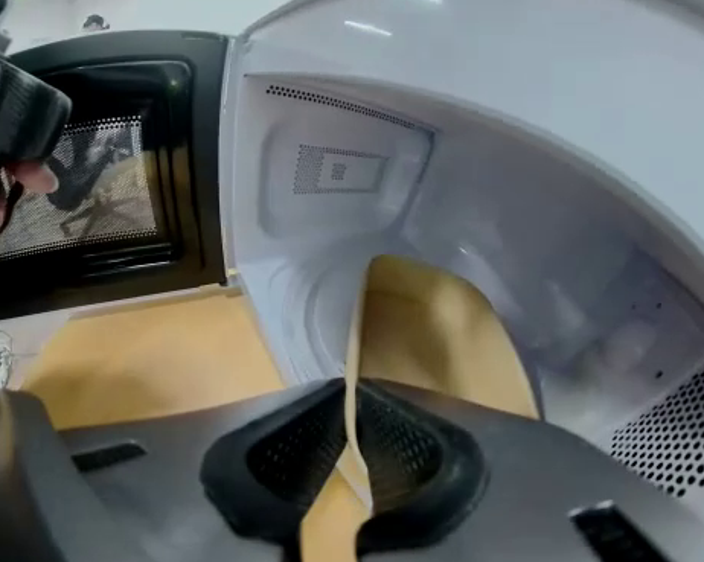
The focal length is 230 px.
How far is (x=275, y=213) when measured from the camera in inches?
8.79

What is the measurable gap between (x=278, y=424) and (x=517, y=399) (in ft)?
0.500

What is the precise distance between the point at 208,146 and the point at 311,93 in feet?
0.301

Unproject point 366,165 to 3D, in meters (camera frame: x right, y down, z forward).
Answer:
(0.018, -0.146, 0.267)

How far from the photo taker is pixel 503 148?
0.214m

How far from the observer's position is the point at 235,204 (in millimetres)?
186

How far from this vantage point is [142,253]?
0.178 metres

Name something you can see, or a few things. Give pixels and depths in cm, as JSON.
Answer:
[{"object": "tan container", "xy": [441, 338], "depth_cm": 17.7}]

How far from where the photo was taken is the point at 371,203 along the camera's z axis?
0.312 meters

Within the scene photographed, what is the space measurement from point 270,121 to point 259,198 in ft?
0.228

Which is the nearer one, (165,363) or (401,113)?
(165,363)

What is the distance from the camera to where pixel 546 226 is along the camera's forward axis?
21.1 centimetres

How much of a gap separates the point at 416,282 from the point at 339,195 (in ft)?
0.526

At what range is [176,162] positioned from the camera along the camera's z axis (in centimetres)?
14.1

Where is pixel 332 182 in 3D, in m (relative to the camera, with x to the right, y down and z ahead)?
(-0.023, -0.118, 0.259)

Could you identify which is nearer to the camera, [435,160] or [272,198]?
[272,198]

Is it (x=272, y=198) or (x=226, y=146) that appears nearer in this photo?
(x=226, y=146)

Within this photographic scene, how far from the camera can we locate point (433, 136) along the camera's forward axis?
0.858 feet
